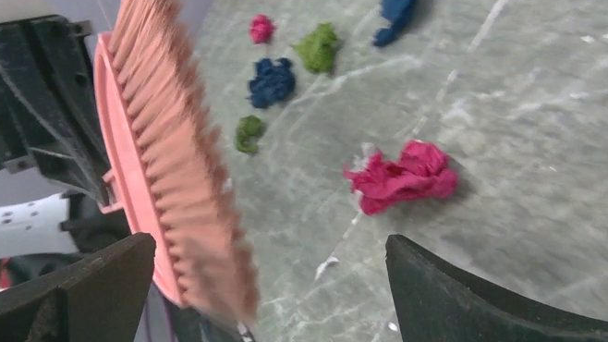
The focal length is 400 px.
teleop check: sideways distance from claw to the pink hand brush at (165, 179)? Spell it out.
four centimetres left
